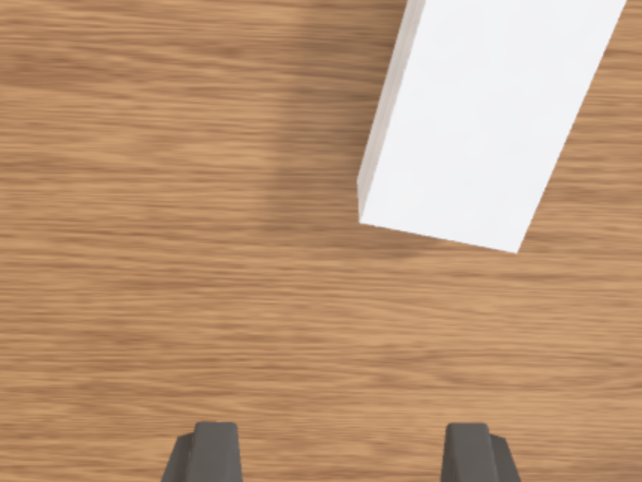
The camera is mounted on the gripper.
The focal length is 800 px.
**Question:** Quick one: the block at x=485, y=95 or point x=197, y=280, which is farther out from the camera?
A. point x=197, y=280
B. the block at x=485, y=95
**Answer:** A

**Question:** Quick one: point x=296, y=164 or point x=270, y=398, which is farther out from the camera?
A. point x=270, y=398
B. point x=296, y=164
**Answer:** A

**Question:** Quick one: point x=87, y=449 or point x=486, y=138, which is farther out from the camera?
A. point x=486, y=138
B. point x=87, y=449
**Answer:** B

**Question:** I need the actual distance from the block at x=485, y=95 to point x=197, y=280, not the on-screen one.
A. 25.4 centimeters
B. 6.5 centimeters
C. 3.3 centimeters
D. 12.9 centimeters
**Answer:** D

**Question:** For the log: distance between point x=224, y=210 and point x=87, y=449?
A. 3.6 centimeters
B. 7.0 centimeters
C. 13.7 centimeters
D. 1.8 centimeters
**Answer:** C

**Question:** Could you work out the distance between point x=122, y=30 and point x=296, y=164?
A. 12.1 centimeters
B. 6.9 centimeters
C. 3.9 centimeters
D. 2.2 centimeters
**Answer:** B

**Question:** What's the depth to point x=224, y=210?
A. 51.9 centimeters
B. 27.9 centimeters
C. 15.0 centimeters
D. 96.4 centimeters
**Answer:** B

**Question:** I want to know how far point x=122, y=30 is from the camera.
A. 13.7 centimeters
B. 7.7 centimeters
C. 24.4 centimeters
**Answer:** C

